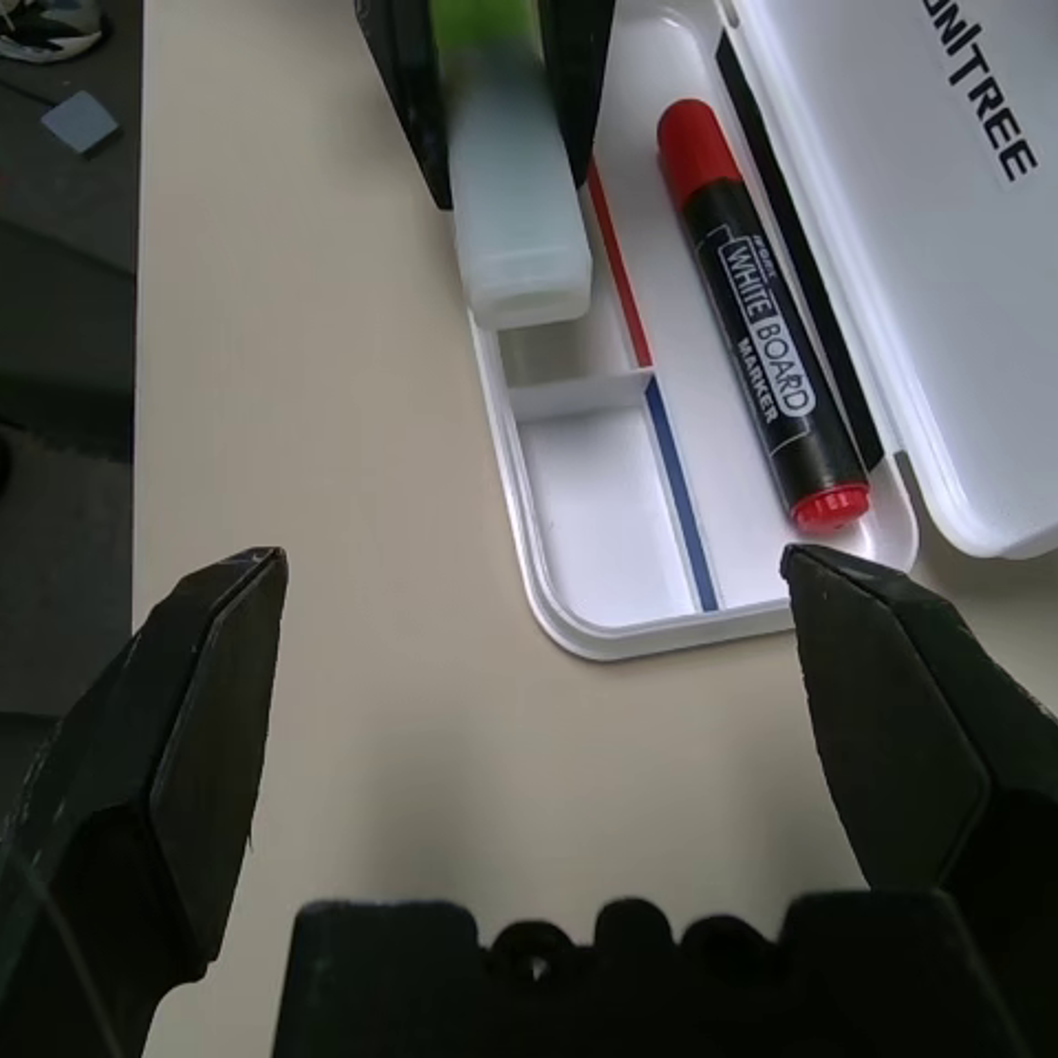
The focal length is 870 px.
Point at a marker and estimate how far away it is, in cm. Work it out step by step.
Position in the image: (816, 463)
Opposite edges: (723, 329), (795, 301)
Apparent size = √((795 − 723)² + (329 − 301)²) = 77 px
Real size ≈ 1.8 cm
Distance from the camera = focal length × real size ÷ apparent size = 870 × 1.8 ÷ 77 = 20.3 cm
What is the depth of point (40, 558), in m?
1.01
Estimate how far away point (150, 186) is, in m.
0.24
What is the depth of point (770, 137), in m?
0.23
